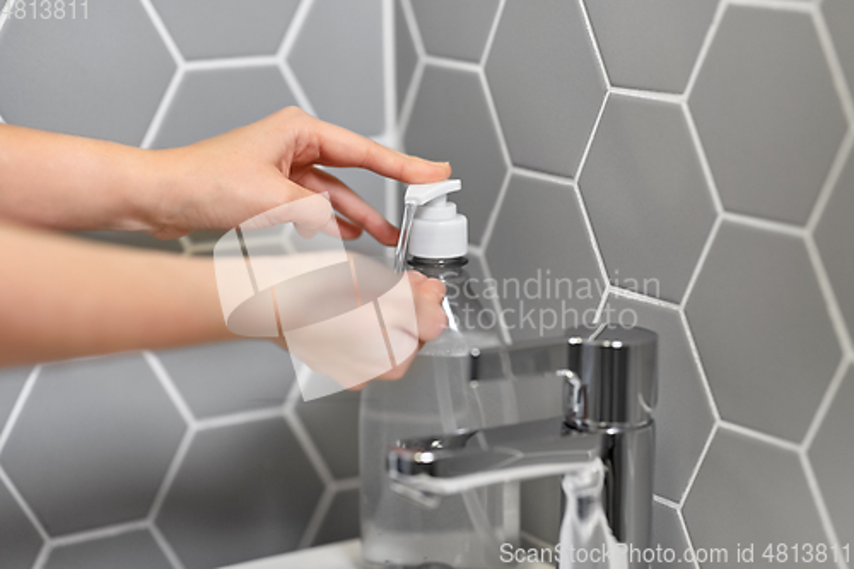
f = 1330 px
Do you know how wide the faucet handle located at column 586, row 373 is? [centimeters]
Approximately 5.3 centimeters
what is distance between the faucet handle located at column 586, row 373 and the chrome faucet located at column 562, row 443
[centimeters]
Approximately 4.0 centimeters
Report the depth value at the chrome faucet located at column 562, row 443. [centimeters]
Approximately 68.4 centimeters
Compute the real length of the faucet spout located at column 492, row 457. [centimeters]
Approximately 10.9 centimeters
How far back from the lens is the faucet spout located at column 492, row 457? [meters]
Approximately 0.655 meters
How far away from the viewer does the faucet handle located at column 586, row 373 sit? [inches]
Approximately 27.5 inches
